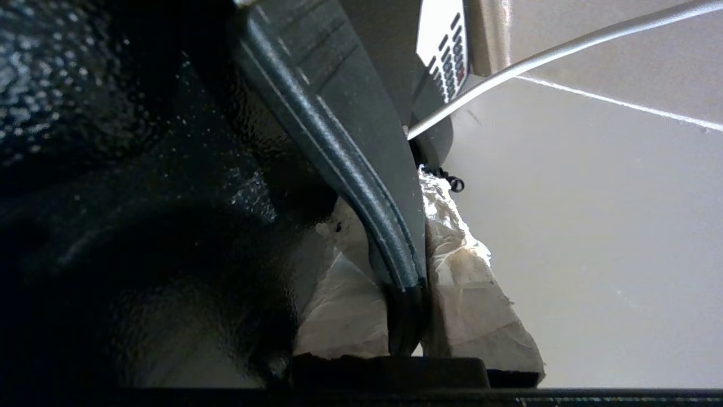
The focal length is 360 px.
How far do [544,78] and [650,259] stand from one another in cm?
21.4

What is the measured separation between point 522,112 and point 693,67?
0.143 m

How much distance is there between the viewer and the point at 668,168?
1.122ft

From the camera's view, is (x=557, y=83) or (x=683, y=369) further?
(x=557, y=83)

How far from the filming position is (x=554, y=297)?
0.354 meters

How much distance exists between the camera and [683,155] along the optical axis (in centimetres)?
33.9

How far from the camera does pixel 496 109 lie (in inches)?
16.48

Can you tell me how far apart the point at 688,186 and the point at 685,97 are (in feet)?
0.272

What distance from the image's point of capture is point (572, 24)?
0.318 metres

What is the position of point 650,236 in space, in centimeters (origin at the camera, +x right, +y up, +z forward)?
(26.6, -2.8, 33.5)

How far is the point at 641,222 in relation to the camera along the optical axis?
13.41 inches

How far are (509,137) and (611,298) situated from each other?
189 millimetres

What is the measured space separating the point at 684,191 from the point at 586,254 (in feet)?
0.332

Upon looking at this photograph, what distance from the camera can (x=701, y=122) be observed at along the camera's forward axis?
1.118 ft

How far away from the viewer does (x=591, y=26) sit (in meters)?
0.310

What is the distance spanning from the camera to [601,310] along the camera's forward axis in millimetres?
337

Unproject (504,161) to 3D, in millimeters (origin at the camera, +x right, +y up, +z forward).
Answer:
(156, 49, 402)

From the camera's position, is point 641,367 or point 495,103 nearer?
point 641,367

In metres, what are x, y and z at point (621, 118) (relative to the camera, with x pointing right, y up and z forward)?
(0.260, 0.087, 0.366)

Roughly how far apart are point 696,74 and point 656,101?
51 millimetres
